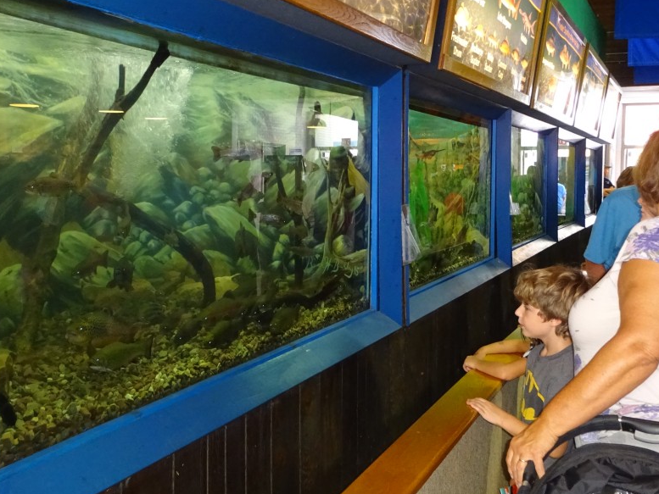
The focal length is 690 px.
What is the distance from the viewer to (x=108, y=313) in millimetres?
1824

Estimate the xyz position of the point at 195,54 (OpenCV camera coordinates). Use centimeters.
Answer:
(-40, -58, 204)

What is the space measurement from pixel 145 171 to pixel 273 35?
619 millimetres

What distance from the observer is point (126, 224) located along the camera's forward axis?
72.8 inches

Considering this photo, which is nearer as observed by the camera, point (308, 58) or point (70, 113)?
point (70, 113)

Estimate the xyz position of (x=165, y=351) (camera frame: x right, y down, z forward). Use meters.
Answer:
(-0.48, 0.30, 2.00)

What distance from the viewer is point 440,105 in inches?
154

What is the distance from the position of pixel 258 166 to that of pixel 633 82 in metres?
12.6

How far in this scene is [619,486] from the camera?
5.27 ft

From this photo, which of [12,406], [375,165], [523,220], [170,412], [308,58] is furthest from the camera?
[523,220]

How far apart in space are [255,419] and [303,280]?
2.49 ft

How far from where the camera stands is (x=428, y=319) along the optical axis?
3.45 meters

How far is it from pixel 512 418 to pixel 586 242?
7.07 meters

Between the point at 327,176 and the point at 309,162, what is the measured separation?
6.0 inches

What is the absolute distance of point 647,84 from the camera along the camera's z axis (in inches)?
498

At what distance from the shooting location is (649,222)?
1.76 m

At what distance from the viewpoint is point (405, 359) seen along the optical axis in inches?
126

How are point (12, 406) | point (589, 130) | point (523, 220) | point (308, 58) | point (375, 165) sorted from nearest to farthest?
point (12, 406) → point (308, 58) → point (375, 165) → point (523, 220) → point (589, 130)

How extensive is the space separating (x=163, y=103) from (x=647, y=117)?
15.5 meters

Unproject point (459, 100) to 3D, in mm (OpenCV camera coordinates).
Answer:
(754, -854, 3981)

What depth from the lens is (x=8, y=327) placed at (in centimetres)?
151

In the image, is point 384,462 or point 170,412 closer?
point 170,412
